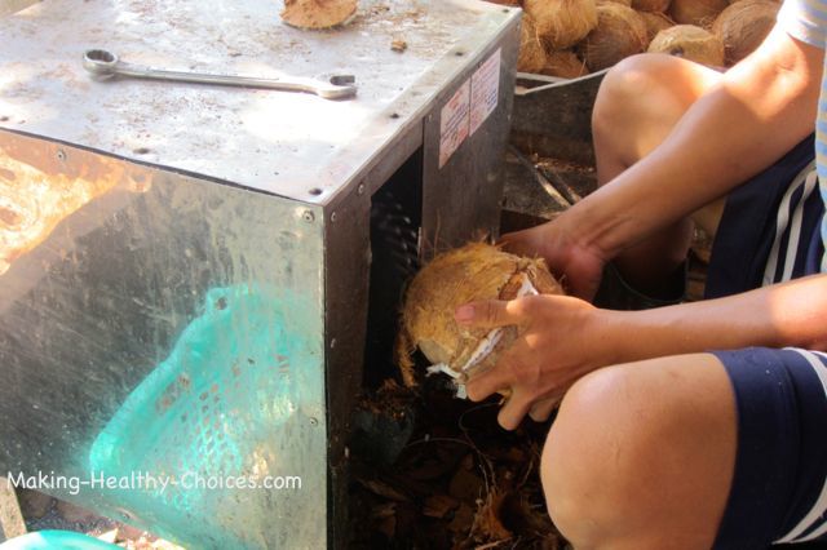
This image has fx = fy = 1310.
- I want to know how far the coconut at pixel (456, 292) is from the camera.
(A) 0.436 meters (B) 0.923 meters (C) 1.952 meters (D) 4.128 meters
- B
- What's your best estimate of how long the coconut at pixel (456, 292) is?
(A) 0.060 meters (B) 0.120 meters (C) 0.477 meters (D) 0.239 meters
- B
